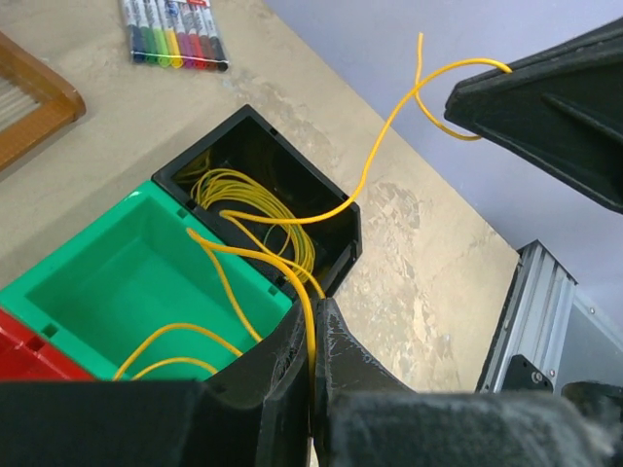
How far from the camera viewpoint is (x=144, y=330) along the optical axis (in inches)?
13.62

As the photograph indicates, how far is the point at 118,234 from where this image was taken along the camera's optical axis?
31.9 centimetres

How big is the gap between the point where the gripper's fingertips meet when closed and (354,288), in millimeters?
312

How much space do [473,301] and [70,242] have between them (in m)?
0.451

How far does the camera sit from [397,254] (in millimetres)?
501

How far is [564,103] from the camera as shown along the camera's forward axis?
0.148m

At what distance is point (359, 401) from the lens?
0.032 meters

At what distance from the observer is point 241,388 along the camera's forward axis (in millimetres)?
72

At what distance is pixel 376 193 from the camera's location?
52.5cm

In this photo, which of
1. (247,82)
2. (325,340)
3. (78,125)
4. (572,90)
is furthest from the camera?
(247,82)

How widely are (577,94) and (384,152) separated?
0.421 metres

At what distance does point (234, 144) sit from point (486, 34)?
325 mm

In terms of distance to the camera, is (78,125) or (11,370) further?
(78,125)

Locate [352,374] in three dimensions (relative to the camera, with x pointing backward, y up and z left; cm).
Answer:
(-8.0, -2.7, -0.8)

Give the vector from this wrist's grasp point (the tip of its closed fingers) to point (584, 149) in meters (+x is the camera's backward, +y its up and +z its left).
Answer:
(-0.008, 0.059, -0.104)

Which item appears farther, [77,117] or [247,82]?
[247,82]

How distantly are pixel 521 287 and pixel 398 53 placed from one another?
1.206ft

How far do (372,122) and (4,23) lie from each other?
1.328ft

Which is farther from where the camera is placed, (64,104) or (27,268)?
(64,104)

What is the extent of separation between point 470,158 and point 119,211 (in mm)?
485

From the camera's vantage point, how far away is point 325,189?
0.394 metres

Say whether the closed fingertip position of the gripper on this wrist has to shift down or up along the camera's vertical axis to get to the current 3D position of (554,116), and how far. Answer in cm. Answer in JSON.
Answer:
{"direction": "up", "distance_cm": 7.1}

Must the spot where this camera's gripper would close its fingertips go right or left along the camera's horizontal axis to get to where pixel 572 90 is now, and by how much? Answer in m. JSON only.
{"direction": "right", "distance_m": 0.093}

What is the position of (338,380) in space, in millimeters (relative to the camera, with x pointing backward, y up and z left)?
(-75, -27, -5)

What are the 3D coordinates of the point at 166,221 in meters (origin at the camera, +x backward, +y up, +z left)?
(-0.325, 0.009, 0.109)

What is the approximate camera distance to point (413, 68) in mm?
553

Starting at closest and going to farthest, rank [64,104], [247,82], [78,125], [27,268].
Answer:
[27,268] → [64,104] → [78,125] → [247,82]
